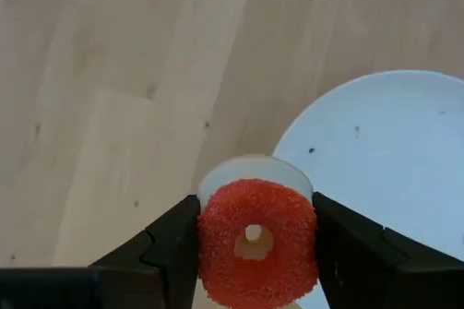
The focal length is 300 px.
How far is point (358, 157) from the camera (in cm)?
21.7
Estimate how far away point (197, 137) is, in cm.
22.4
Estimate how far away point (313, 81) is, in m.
0.22
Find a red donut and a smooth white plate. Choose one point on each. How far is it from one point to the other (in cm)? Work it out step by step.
Red donut: pixel (248, 284), depth ~ 8.7 cm
Smooth white plate: pixel (408, 132), depth ~ 21.4 cm
Difference across the image ~ 13.6 cm
Depth difference = 21.4 - 8.7 = 12.7 cm
Distance = sqrt(difference across the image**2 + depth difference**2) = sqrt(13.6**2 + 12.7**2) = 18.6 cm
